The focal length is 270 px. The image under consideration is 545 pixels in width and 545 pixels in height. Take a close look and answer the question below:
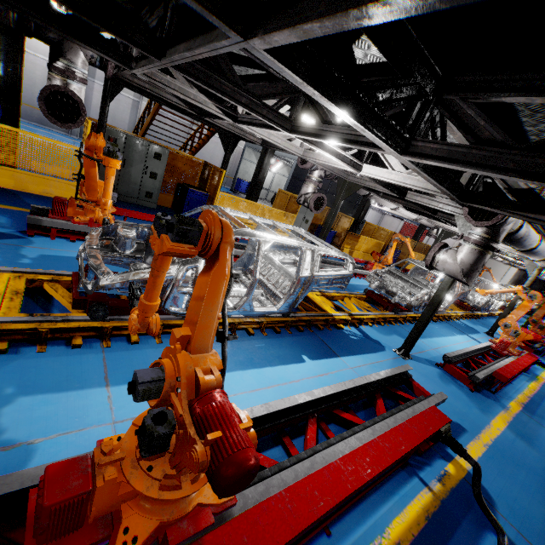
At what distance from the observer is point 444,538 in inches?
113

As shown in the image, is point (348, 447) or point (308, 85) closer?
point (308, 85)

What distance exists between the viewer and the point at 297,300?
517 cm

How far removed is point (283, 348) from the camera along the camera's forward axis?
497 cm

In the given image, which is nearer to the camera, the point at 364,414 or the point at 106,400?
the point at 106,400

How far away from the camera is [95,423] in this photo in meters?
2.62

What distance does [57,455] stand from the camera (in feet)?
7.49

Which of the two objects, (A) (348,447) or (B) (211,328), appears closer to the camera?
(B) (211,328)

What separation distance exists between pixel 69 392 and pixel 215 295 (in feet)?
6.65

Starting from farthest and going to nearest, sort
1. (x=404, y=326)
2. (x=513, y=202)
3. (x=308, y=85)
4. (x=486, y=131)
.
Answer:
(x=404, y=326) > (x=513, y=202) > (x=486, y=131) > (x=308, y=85)

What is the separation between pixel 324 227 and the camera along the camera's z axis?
28.9 ft

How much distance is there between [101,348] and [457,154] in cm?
452

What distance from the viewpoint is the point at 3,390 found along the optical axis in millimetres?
2586

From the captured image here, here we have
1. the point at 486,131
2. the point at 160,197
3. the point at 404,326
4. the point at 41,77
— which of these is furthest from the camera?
the point at 41,77

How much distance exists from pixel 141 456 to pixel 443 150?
3549 mm

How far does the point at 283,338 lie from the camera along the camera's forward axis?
530cm

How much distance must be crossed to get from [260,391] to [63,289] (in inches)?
126

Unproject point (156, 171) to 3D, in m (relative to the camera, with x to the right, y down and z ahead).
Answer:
(-4.17, -3.62, 9.78)

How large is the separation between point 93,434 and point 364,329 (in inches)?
245

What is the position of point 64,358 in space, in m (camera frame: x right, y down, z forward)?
(-2.39, 0.99, 3.13)

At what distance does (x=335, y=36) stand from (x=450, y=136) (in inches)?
123

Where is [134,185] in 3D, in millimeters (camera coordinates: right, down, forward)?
(-4880, -3078, 9609)

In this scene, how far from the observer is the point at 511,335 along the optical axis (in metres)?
8.94
